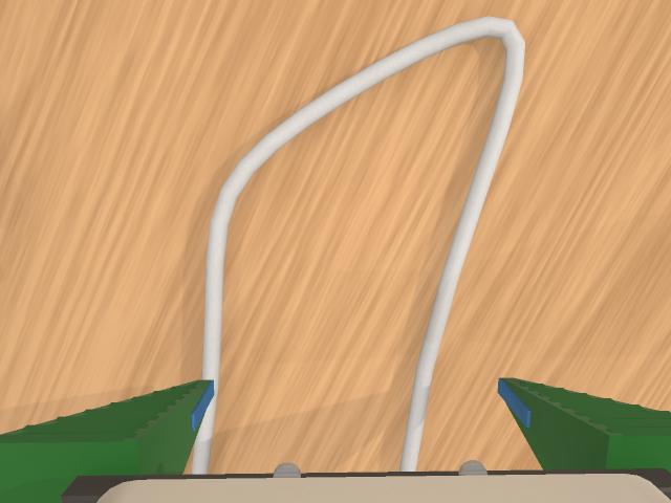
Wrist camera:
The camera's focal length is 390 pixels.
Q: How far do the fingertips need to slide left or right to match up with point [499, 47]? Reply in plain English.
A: The off-center distance of point [499, 47] from the gripper centerline is 4.6 centimeters right.
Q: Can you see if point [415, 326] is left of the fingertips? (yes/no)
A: No
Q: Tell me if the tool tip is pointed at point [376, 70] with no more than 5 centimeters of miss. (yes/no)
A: No
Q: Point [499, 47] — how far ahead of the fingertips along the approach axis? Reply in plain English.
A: Only counting the approach direction, point [499, 47] is forward of the fingertip plane by 1.6 centimeters.
